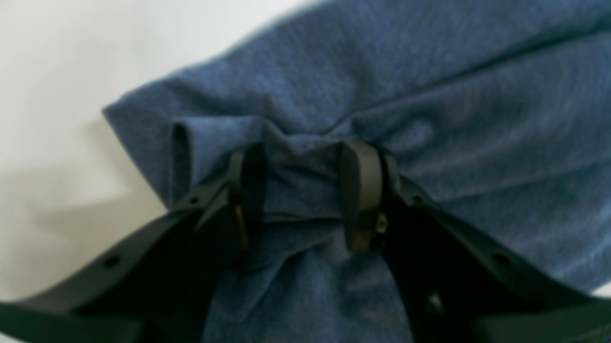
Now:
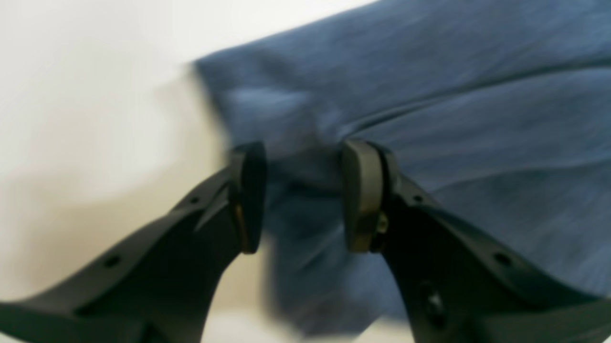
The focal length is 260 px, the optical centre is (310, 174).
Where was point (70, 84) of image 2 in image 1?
out of view
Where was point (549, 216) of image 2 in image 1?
[494, 172]
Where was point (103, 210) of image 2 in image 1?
[41, 182]
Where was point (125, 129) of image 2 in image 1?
[58, 93]
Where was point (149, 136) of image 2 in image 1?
[83, 100]
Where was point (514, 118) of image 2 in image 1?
[457, 70]
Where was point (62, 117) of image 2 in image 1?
out of view
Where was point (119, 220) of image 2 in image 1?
[58, 193]
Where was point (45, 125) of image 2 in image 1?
out of view
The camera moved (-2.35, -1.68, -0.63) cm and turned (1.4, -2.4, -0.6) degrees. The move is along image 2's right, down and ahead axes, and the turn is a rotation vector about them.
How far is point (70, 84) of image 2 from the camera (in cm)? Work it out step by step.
Match in image 1: out of view, so can't triangulate
Depth ≈ 16.0 cm
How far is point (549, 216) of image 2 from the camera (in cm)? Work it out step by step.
Match in image 1: (494, 172)
Lens distortion: small
Without the rotation = (494, 172) rotated by (-1.4, 2.4, 0.6) degrees = (511, 180)
Parallax in x = 511 - 549 = -38 px
Pixels from centre = 511 - 310 = 201 px
Depth = (focal length · move right - pixels from centre · move ahead) / parallax = (260 · (-2.35) - 201 · (-0.63)) / (-38) = (-611 - (-126.63)) / (-38) = -484.37 / (-38) = 12.7 cm
